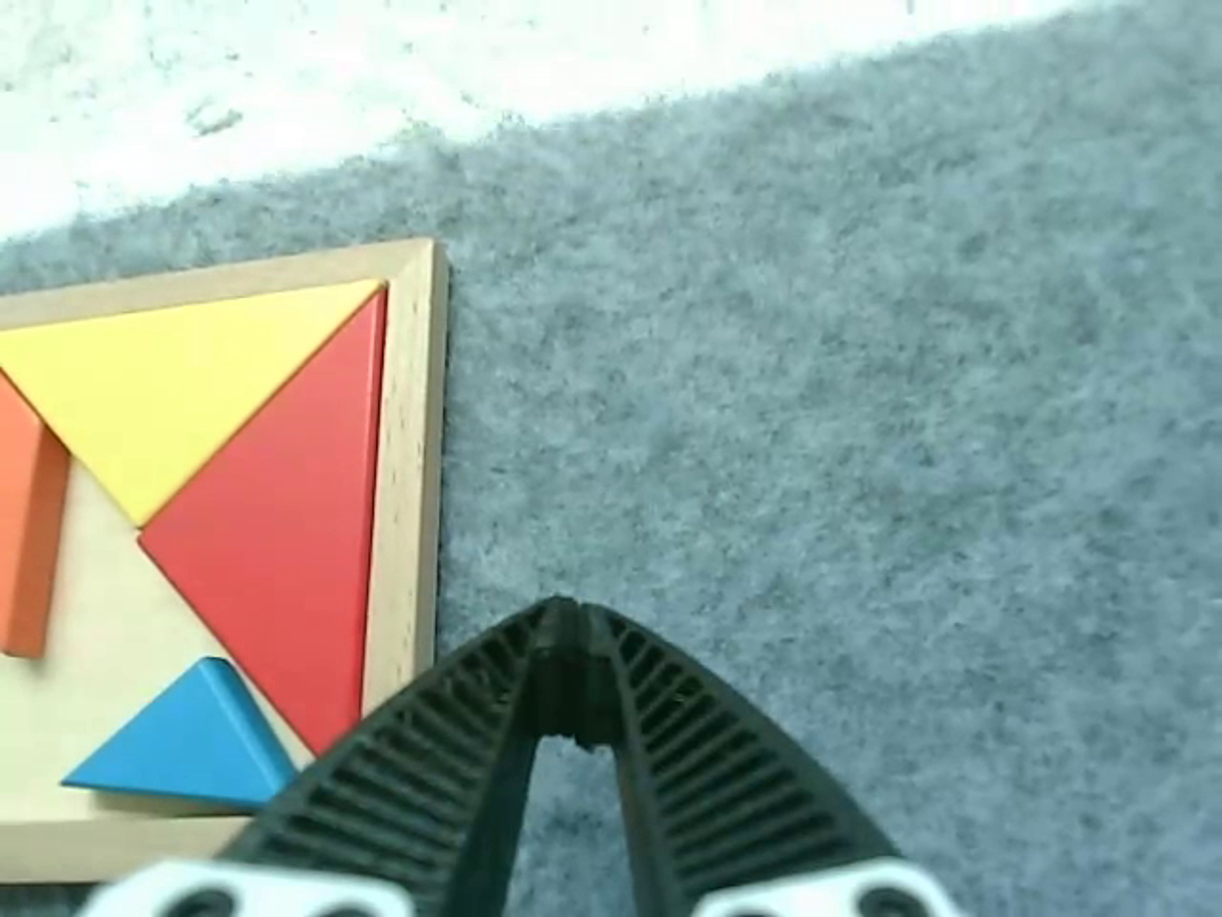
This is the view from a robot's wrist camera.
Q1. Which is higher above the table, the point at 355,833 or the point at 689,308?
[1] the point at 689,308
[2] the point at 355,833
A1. [2] the point at 355,833

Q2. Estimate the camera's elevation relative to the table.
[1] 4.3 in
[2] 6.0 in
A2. [2] 6.0 in

